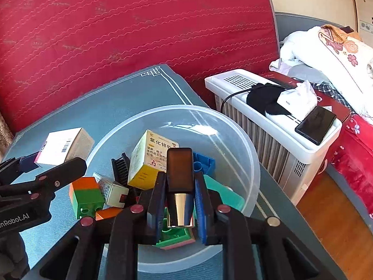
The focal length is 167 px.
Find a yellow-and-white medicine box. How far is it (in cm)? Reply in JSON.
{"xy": [149, 159], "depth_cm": 15.6}
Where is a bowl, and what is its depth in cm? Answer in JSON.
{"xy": [236, 144], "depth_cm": 19.3}
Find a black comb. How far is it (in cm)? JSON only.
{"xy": [120, 169], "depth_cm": 21.4}
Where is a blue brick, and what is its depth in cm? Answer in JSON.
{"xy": [205, 163], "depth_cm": 18.5}
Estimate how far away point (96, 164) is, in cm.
22.8
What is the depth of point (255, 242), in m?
0.062
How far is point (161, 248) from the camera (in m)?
0.133
